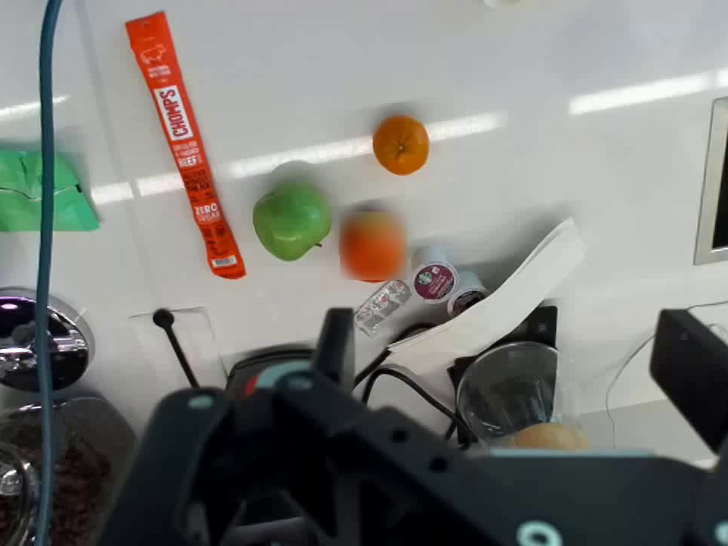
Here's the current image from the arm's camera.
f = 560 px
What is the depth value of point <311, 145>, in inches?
21.1
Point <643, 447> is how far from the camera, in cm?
70.2
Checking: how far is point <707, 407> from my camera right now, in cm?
12.7
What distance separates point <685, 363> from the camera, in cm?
13.6
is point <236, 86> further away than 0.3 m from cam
yes
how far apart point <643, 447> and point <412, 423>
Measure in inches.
28.8
